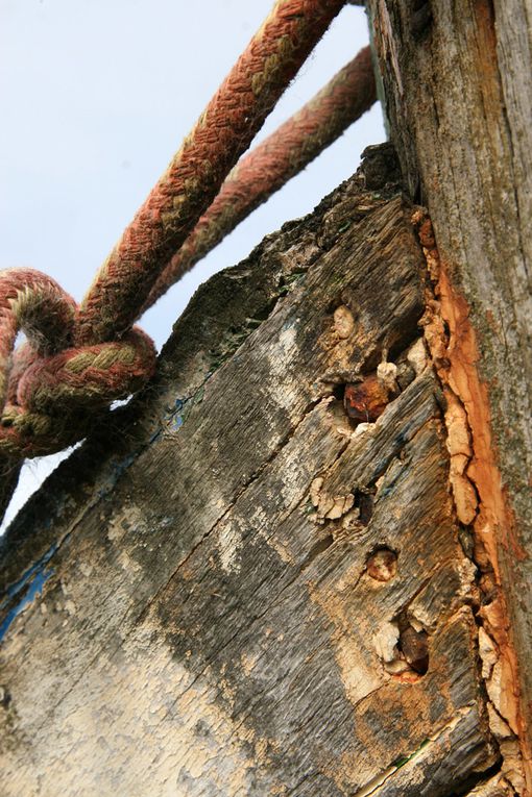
Seen from the camera, the thick braided rope at pixel (276, 164) lies at a depth of 586 mm.
Measured across, the thick braided rope at pixel (276, 164) comes to 19 mm.
